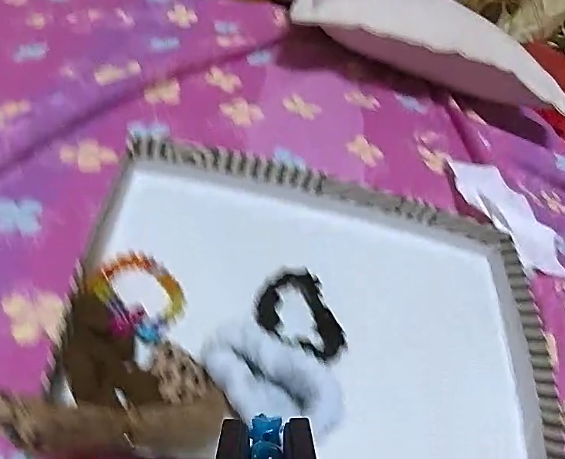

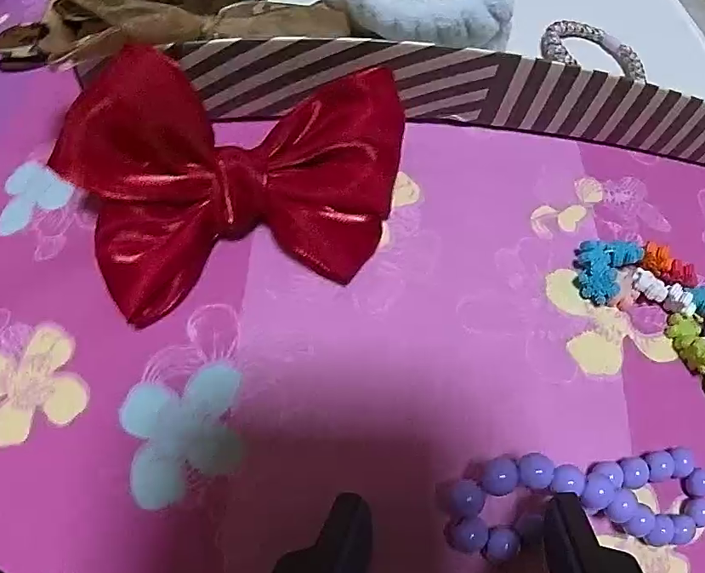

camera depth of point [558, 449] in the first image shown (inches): 10.5
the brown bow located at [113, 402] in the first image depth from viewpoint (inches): 8.5
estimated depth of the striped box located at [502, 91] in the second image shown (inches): 6.8
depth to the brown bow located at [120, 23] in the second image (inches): 5.3
